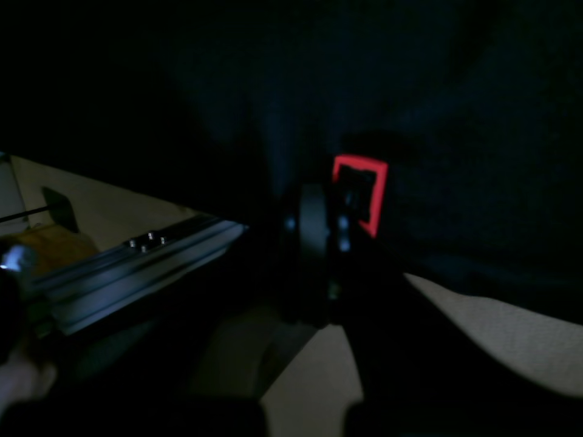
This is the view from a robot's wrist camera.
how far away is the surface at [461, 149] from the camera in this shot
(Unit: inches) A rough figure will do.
5 inches

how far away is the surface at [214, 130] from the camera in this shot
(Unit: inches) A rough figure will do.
9 inches

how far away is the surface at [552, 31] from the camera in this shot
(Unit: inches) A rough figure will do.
4 inches

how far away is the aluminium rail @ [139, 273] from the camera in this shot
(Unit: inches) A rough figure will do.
17 inches

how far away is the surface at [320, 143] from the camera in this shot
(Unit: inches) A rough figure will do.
7 inches

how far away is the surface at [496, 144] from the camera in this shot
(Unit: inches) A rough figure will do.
5 inches

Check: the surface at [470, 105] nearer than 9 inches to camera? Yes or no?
yes

